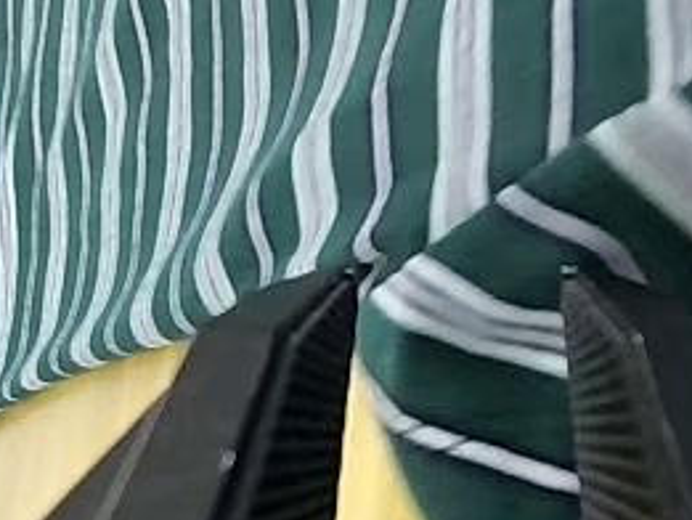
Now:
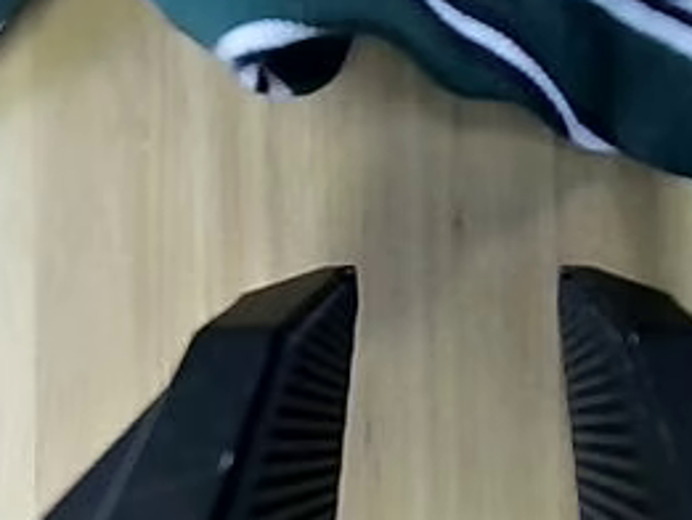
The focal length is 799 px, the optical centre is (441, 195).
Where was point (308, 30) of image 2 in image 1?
moved
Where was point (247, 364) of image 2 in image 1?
on the gripper
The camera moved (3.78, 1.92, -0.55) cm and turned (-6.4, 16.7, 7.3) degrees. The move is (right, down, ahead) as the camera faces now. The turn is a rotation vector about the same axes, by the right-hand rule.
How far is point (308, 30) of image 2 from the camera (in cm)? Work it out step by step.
In image 1: it moved, so can't triangulate
Depth ≈ 8.9 cm
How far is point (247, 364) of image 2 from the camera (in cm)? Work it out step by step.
In image 1: it moves with the camera, so can't triangulate
Depth ≈ 7.0 cm
